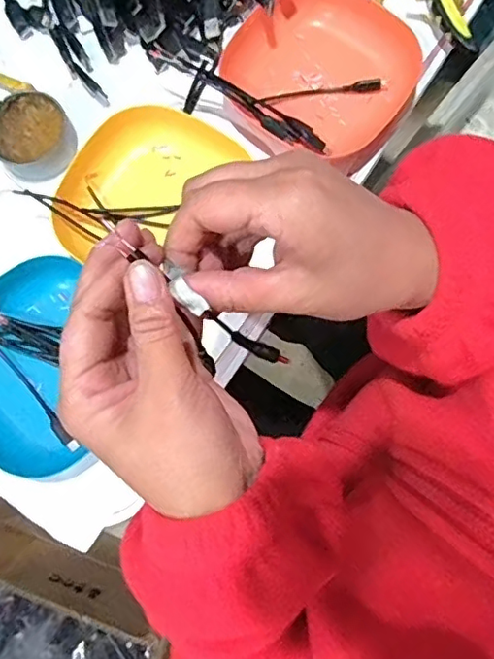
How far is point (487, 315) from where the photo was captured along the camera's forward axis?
25.9cm

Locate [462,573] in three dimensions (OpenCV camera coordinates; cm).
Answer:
(8.7, 9.8, 23.1)

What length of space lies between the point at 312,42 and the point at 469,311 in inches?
12.10

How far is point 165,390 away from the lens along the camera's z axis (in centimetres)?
23.4

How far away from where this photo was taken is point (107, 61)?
18.48 inches

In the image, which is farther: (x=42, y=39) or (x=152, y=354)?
(x=42, y=39)

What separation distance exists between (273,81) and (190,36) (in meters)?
0.082

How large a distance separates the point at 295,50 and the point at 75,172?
0.676 feet

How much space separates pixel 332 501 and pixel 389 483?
0.168 feet

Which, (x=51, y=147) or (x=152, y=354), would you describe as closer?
(x=152, y=354)

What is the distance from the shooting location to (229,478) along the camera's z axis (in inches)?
9.48

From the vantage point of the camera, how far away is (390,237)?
9.56 inches

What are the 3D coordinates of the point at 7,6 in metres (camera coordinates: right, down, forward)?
(-0.205, -0.277, 0.477)

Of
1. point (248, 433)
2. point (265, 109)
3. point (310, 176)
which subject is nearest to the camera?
point (310, 176)

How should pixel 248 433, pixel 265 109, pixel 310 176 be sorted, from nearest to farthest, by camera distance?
pixel 310 176 → pixel 248 433 → pixel 265 109

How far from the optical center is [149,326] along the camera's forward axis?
0.241 metres

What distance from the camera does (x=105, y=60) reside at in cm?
46.9

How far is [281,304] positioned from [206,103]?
27.6cm

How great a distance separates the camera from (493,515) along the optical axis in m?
0.237

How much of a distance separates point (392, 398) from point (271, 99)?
0.865 feet

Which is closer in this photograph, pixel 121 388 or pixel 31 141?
pixel 121 388

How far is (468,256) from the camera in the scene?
253mm

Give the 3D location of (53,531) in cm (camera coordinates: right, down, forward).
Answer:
(-13.8, 14.4, 40.9)
